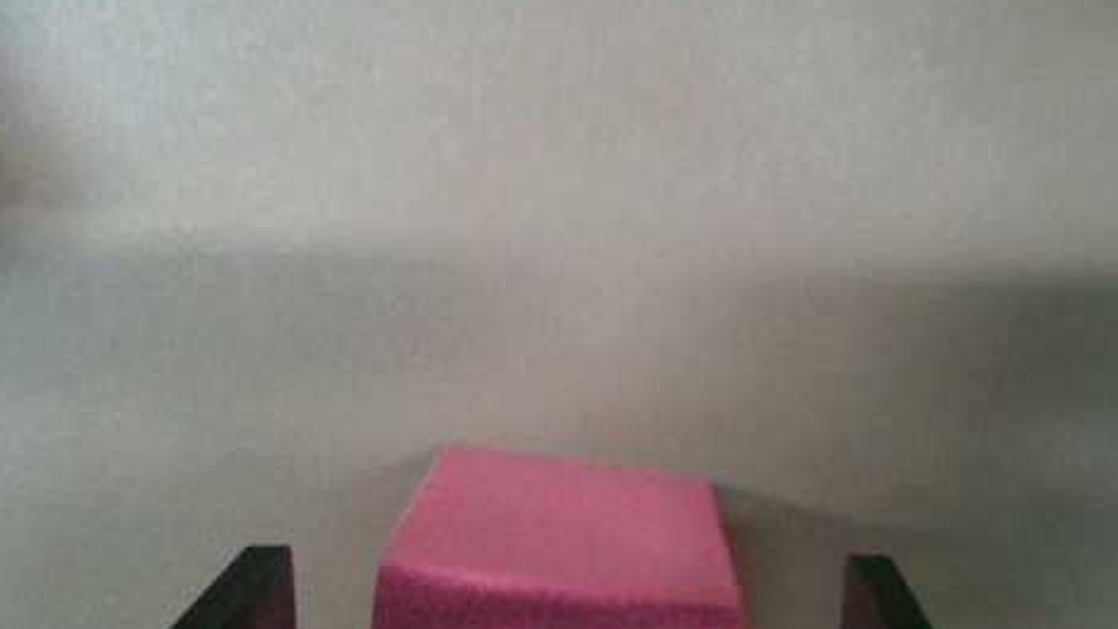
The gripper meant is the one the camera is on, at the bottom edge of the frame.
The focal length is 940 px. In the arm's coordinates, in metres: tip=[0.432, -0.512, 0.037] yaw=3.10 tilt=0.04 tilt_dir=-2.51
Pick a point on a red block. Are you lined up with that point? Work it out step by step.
Red block: pixel (552, 627)
Spot straight below the gripper: (570, 602)
Gap right in the picture ≈ -0.003 m
Gap up in the picture ≈ 0.002 m
Picture right, in the arm's axes = (cos(yaw), sin(yaw)) = (cos(3.10), sin(3.10)) = (-0.999, 0.042)
Picture up, in the arm's axes = (-sin(yaw), cos(yaw)) = (-0.042, -0.999)
Move = gap right × picture right + gap up × picture up = -0.003 × (-0.999, 0.042) + 0.002 × (-0.042, -0.999) = (0.003, -0.002) m
Goal = tip + move = (0.432, -0.512) + (0.003, -0.002) = (0.435, -0.514) m
Distance to move = √(0.003² + (-0.002)²) = 0.004 m
Lined up (within 0.02 m)? 0.004 < 0.02, so yes
